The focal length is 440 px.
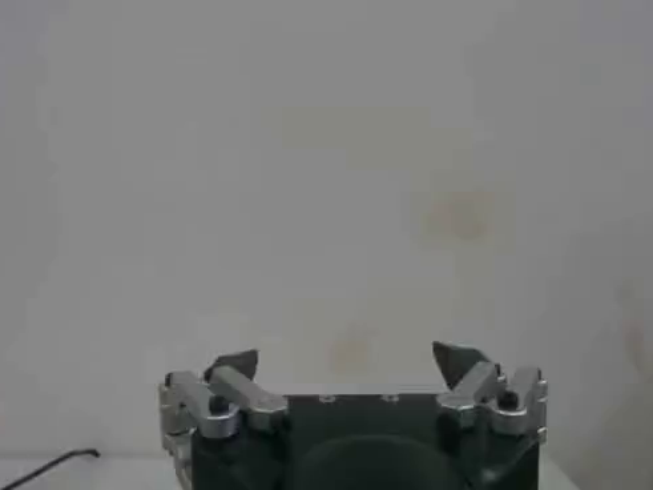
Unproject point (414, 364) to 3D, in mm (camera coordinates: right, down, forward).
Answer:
(115, 156, 567)

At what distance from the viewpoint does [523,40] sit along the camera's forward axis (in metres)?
0.526

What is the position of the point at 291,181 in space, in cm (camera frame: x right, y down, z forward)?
(-4.5, -8.1, 56.4)

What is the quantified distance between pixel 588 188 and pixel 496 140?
0.128 m

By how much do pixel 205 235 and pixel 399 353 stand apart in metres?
0.301

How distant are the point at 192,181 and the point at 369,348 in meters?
0.321

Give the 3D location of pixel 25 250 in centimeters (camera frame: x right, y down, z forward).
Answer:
(-43.0, 0.9, 61.5)

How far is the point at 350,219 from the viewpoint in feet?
1.839

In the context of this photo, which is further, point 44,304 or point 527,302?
point 44,304

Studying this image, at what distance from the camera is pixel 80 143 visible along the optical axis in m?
0.588

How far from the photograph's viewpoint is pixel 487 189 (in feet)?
1.785

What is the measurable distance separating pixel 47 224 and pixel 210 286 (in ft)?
0.842

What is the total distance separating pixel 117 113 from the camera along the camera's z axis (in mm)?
580

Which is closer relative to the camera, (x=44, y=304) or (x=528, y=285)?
(x=528, y=285)

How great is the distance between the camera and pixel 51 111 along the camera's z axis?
1.934 feet

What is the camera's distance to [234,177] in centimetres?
57.0

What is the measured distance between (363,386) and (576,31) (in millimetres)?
515

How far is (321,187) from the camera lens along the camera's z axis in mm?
561

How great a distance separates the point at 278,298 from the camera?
1.888ft

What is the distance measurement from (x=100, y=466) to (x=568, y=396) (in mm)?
631

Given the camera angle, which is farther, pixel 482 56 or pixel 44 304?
pixel 44 304
